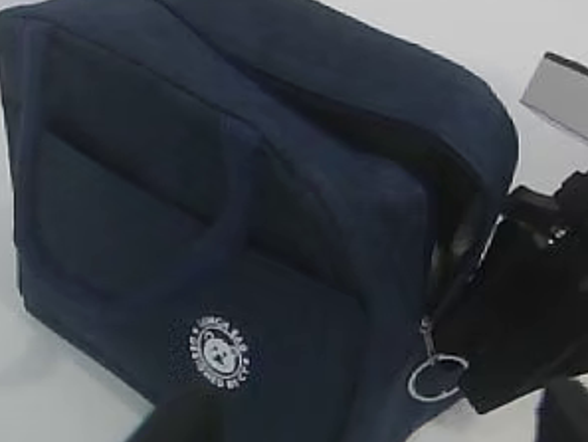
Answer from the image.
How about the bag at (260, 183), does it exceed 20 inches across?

no

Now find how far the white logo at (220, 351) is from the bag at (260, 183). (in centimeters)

They're about 9.9 centimeters apart.

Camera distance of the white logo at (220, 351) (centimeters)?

About 43.4 centimeters.

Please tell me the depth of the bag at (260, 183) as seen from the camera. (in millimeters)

Approximately 374 millimeters.

